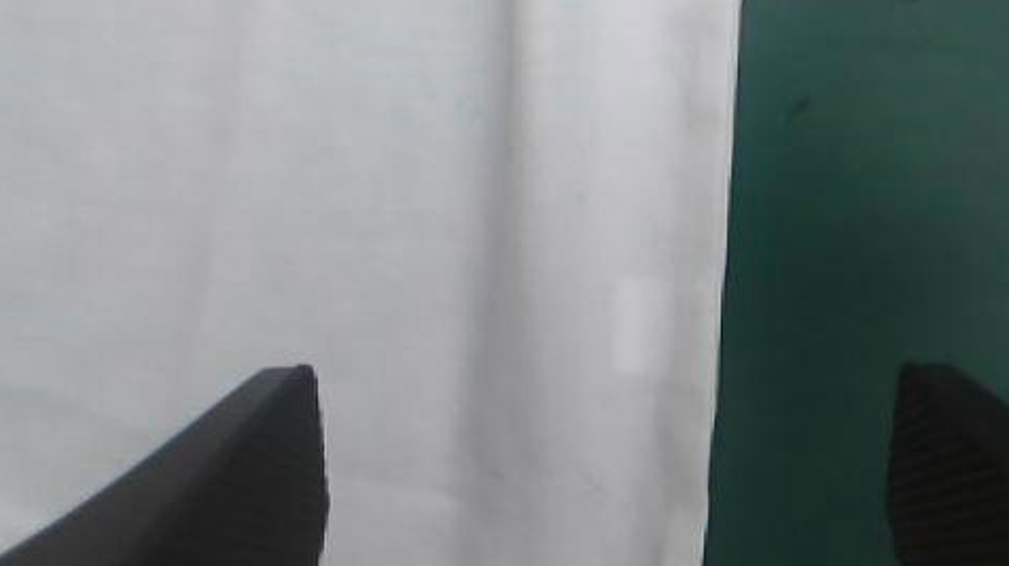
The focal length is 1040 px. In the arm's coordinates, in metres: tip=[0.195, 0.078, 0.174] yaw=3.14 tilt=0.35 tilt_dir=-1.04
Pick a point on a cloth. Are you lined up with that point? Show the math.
Cloth: at (323, 13)
Spot straight below the gripper: (677, 295)
Gap right in the picture: about -0.076 m
Gap up in the picture: about 0.057 m
Picture right, in the arm's axes = (cos(yaw), sin(yaw)) = (cos(3.14), sin(3.14)) = (-1.000, 0.002)
Picture up, in the arm's axes = (-sin(yaw), cos(yaw)) = (-0.002, -1.000)
Move = gap right * picture right + gap up * picture up = -0.076 * (-1.000, 0.002) + 0.057 * (-0.002, -1.000) = (0.076, -0.057) m
Goal = tip + move = (0.195, 0.078) + (0.076, -0.057) = (0.271, 0.021) m
Length of the move = sqrt(0.076^2 + (-0.057)^2) = 0.095 m
Lined up (within 0.02 m)? 0.095 >= 0.02, so no
